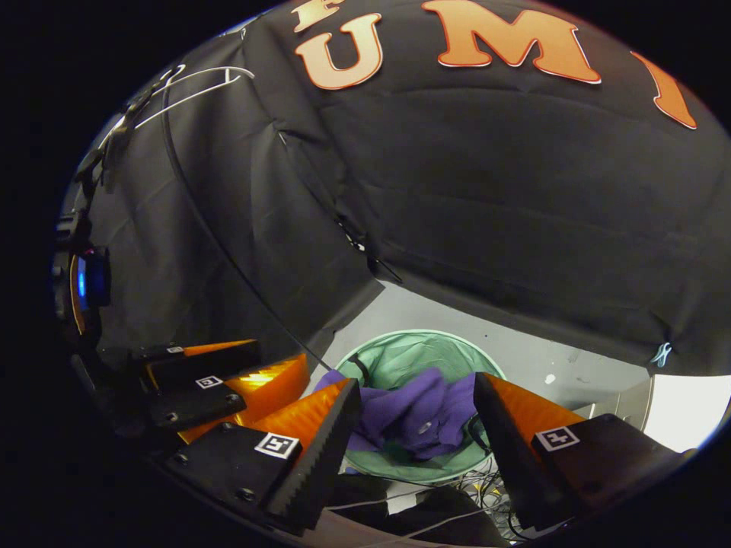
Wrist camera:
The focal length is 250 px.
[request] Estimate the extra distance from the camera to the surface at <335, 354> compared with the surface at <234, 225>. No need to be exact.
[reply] 0.22 m.
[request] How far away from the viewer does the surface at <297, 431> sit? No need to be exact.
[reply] 0.09 m.
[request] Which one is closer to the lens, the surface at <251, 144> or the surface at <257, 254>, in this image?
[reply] The surface at <251, 144>.
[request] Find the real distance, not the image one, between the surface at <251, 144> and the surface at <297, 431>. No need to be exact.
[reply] 1.00 m.
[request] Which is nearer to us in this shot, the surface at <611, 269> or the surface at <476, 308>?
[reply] The surface at <611, 269>.
